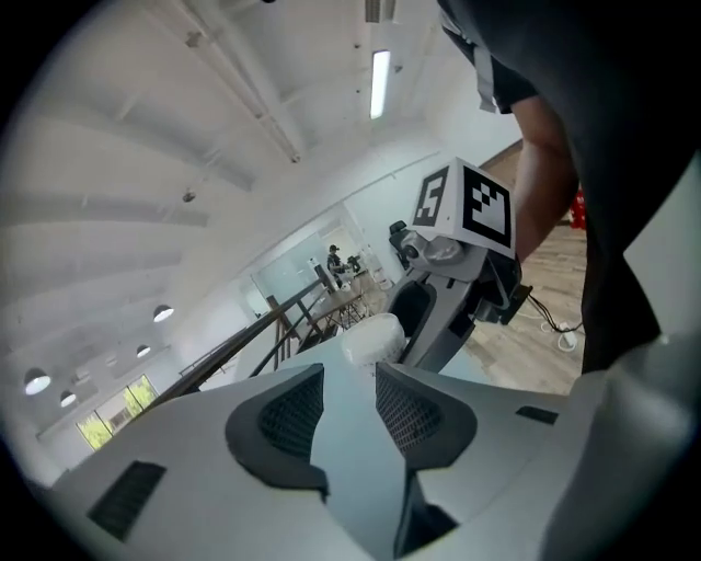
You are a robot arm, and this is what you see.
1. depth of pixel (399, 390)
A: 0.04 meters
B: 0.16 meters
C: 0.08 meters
C: 0.08 meters
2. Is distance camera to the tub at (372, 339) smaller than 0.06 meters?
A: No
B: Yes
A: No
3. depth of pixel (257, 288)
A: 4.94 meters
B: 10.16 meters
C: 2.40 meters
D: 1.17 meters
A: 4.94 meters
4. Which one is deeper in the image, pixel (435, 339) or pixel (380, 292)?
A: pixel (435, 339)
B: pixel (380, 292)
B: pixel (380, 292)
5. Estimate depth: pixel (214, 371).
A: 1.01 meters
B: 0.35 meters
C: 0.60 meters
C: 0.60 meters
